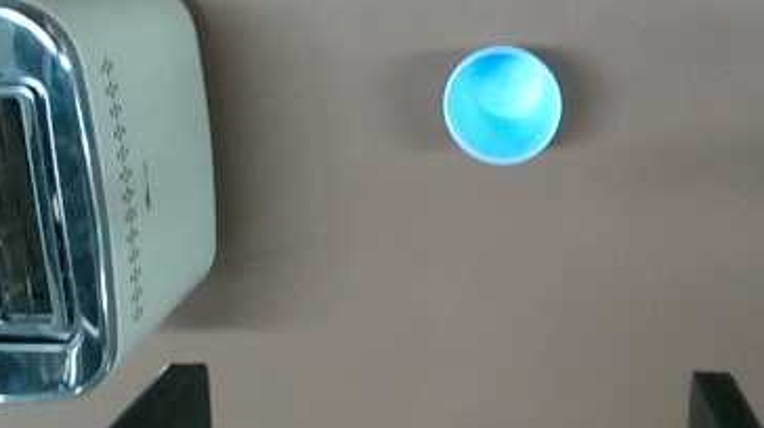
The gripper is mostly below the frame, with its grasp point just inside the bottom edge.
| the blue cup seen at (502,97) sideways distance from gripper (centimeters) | right by 1.0 |
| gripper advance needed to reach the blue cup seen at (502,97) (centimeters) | 44.5 |
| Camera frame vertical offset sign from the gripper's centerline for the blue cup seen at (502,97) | up |
